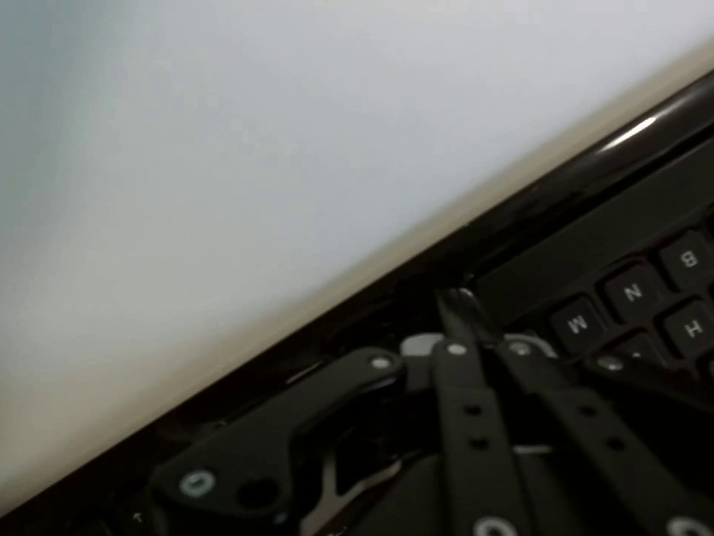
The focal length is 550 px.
nearer item, the spot at (459, 35) vs the spot at (553, 479): The spot at (553, 479).
the spot at (547, 278) depth from viewpoint: 16.5cm.
distance the spot at (459, 35) to the spot at (364, 113): 3.7cm.
distance camera to the space bar at (618, 216): 16.2cm.
measured distance the space bar at (618, 216) to the spot at (547, 278): 2.7cm.
the spot at (364, 113) depth value: 17.1cm.
Distance (the spot at (277, 486), the spot at (284, 348)): 8.8cm.
